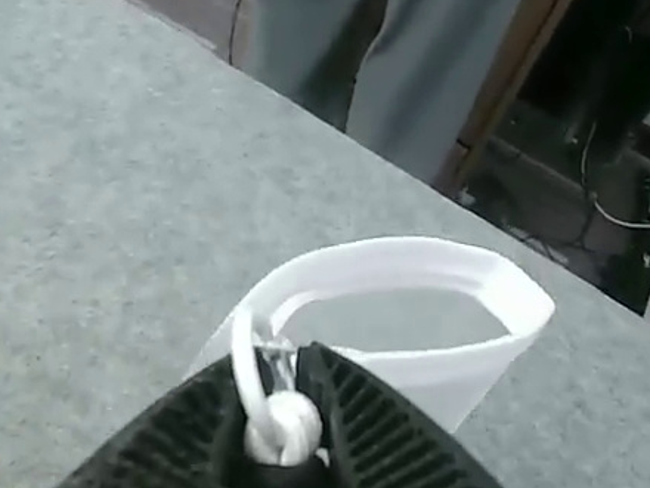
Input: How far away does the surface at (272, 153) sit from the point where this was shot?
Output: approximately 47.5cm
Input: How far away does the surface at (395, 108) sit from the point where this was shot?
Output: approximately 91.6cm
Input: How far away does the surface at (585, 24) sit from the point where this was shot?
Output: approximately 142.1cm
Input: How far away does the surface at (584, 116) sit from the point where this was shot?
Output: approximately 153.1cm
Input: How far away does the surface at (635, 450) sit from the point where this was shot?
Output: approximately 40.2cm
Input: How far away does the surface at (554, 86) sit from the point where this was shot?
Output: approximately 152.5cm
